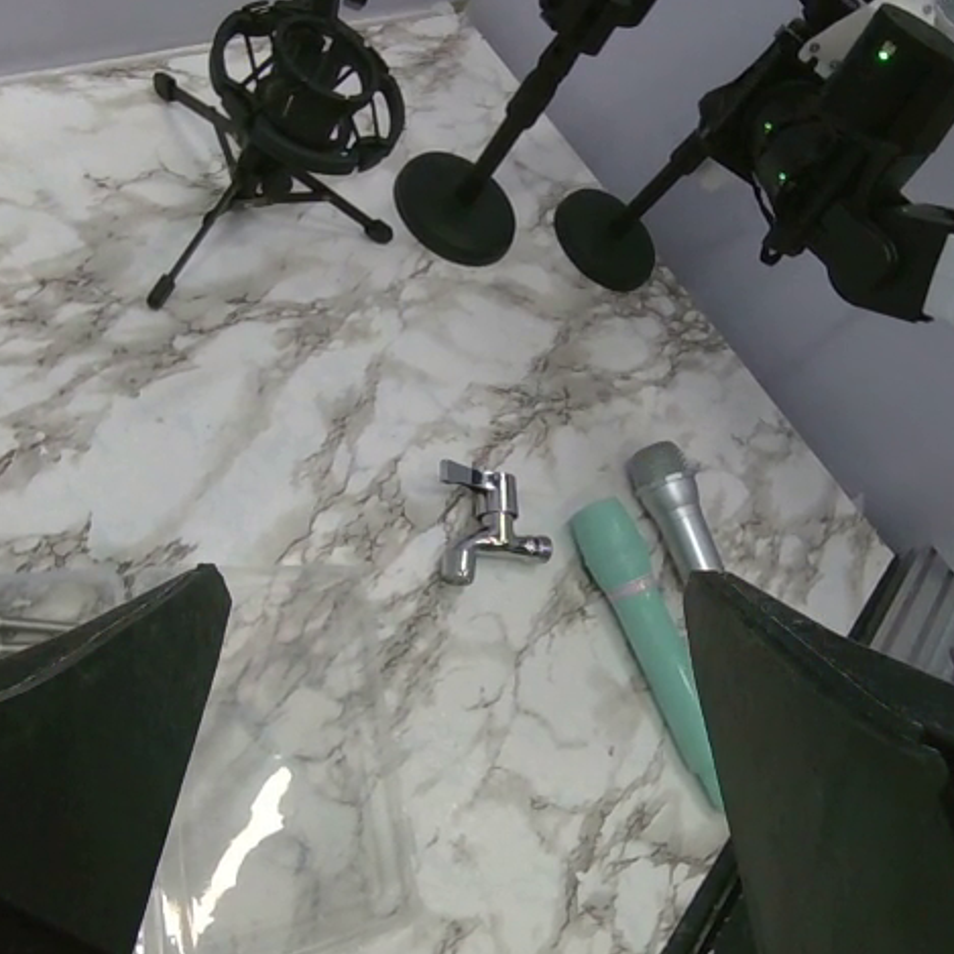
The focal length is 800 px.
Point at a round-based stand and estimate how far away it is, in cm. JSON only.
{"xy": [468, 232], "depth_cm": 65.7}
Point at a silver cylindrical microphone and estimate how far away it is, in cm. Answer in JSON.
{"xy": [662, 477], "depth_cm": 62.0}
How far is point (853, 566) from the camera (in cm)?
75.9
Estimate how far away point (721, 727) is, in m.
0.126
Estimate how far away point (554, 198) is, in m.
0.757
